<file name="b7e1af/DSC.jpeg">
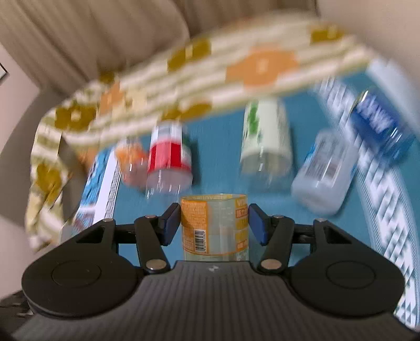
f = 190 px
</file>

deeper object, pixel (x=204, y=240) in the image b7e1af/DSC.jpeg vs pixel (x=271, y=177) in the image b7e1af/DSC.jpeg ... Pixel (x=271, y=177) in the image b7e1af/DSC.jpeg.
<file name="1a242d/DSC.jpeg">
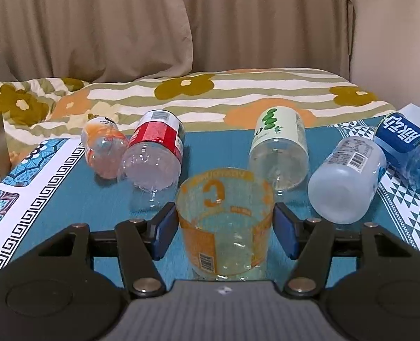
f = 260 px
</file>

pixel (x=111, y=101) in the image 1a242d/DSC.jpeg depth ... 108.4cm.
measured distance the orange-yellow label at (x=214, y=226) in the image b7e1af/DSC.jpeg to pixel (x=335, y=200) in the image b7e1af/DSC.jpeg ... 12.5cm.
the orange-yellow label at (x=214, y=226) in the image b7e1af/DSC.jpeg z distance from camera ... 11.8cm.
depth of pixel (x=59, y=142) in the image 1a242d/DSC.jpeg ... 42.1cm.
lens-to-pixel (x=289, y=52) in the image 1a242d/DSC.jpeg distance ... 133.5cm.
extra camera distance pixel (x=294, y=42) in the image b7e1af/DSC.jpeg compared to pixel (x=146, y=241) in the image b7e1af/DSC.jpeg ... 61.9cm.
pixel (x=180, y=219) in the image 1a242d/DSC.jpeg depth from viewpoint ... 12.8cm.
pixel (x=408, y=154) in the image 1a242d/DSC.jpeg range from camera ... 22.3cm.
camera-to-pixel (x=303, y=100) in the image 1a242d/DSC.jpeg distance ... 90.2cm.
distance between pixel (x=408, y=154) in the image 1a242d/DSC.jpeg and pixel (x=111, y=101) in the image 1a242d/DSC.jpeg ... 111.8cm.
